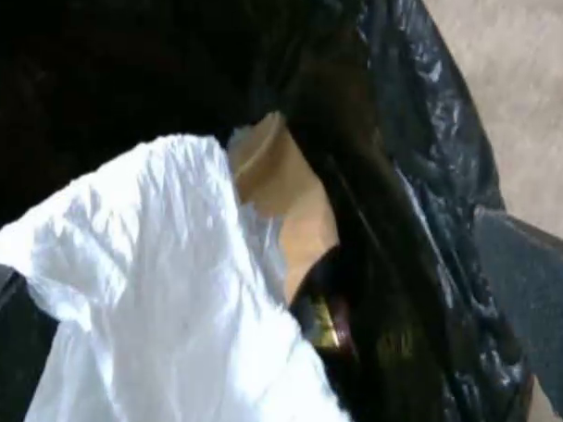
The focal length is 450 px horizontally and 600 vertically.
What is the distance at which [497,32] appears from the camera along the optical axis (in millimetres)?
472

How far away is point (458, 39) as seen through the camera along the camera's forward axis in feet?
1.592

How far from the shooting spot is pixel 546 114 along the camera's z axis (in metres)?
0.426

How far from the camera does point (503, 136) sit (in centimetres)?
43.2

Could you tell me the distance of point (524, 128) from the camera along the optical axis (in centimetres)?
42.8

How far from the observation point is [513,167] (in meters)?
0.420

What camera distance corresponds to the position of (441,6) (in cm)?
50.7

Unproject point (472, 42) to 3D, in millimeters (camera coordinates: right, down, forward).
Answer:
(195, -130, 479)

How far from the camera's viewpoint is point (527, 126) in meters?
0.428

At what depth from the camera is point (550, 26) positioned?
45.6cm
